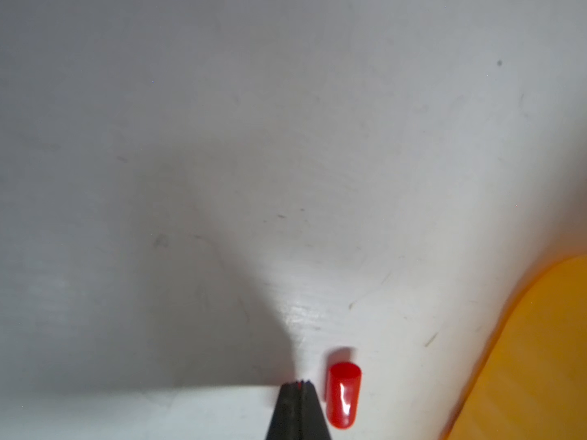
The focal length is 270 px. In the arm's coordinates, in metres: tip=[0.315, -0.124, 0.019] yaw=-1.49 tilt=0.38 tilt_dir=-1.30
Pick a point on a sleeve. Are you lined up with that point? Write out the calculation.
Sleeve: at (343, 395)
Spot straight below the gripper: (292, 377)
Error right in the picture: about 0.017 m
Error up in the picture: about -0.007 m
Picture right, in the arm's axes = (cos(yaw), sin(yaw)) = (cos(-1.49), sin(-1.49)) = (0.081, -0.997)
Picture up, in the arm's axes = (-sin(yaw), cos(yaw)) = (0.997, 0.081)
Move = error right * picture right + error up * picture up = 0.017 * (0.081, -0.997) + (-0.007) * (0.997, 0.081) = (-0.006, -0.018) m
New position = tip + move = (0.315, -0.124) + (-0.006, -0.018) = (0.309, -0.142) m
Length of the move = sqrt((-0.006)^2 + (-0.018)^2) = 0.019 m
Lined up (within 0.02 m)? 0.019 < 0.02, so yes
